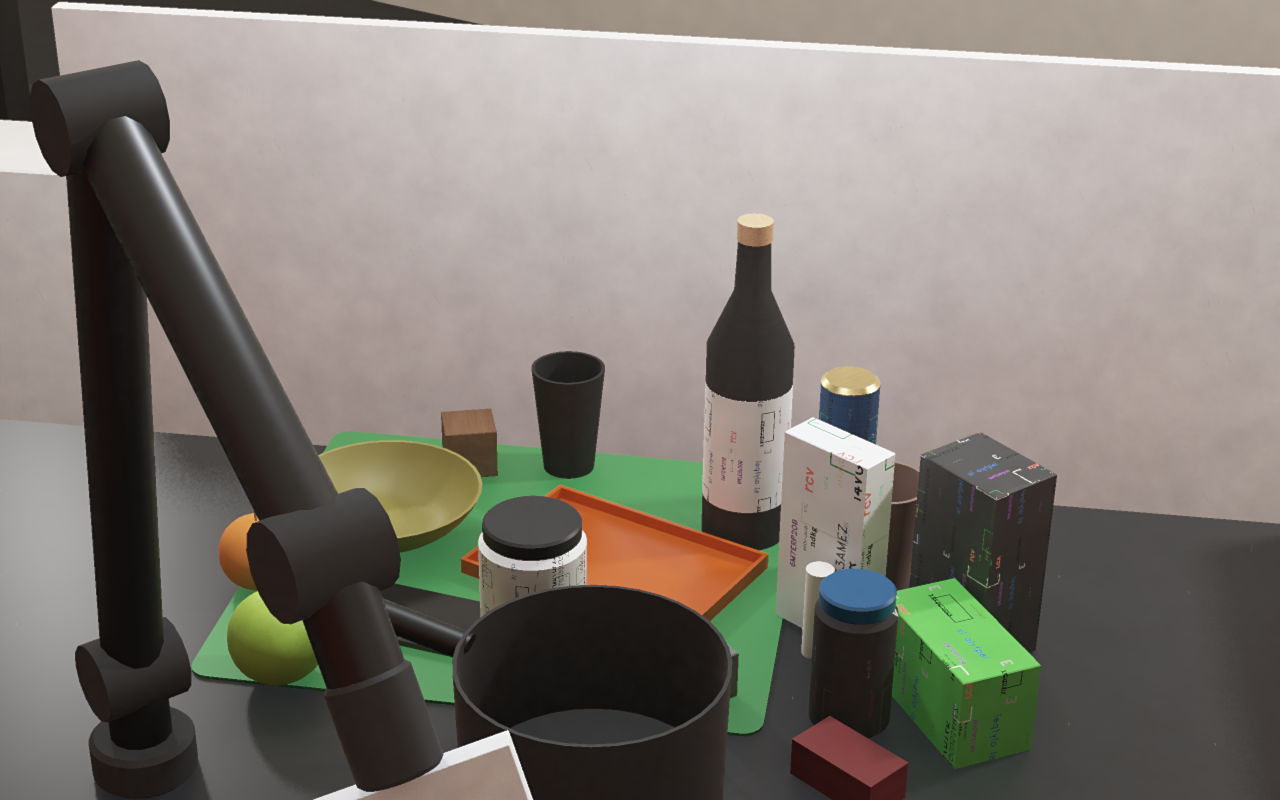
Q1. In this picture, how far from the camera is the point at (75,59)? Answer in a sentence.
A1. Seen from the camera, the point at (75,59) lies at a depth of 7.0 feet.

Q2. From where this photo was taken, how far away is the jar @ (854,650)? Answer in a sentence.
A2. The range from the camera to the jar @ (854,650) is 4.9 feet.

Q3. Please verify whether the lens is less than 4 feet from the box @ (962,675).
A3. No.

